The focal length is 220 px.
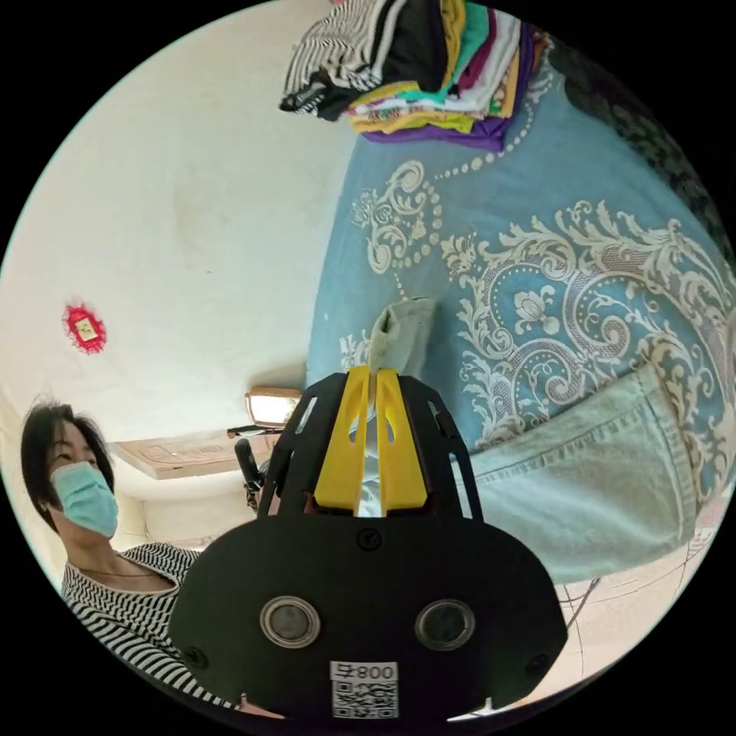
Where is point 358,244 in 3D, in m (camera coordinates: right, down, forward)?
(-0.018, -0.303, 0.453)

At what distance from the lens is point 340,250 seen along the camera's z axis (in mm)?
538

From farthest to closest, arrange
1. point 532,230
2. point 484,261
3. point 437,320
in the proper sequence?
point 437,320, point 484,261, point 532,230

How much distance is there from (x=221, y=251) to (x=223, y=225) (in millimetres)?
86

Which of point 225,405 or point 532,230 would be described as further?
point 225,405

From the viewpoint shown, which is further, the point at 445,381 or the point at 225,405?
the point at 225,405

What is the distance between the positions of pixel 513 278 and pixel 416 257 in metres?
0.167

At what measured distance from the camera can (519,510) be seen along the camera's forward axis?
0.626ft

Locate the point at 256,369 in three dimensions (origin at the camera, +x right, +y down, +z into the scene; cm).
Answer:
(-51.8, -2.4, 94.0)

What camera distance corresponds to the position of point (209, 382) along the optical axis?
34.82 inches

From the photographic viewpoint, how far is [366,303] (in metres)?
0.451

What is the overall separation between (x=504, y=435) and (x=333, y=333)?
0.513m

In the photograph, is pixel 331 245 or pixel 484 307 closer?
pixel 484 307

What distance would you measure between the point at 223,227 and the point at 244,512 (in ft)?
10.744

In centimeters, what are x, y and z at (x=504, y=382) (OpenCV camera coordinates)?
(15.7, 0.9, 21.4)

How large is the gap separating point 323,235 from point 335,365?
0.415 m

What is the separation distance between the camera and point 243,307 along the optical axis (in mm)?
685

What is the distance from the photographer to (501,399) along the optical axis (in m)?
0.220

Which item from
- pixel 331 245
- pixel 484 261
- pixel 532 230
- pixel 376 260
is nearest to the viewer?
pixel 532 230

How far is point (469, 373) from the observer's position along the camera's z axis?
0.257m

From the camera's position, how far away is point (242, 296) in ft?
2.135

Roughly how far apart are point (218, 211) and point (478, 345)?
2.296 feet

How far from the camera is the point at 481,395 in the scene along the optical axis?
0.245m
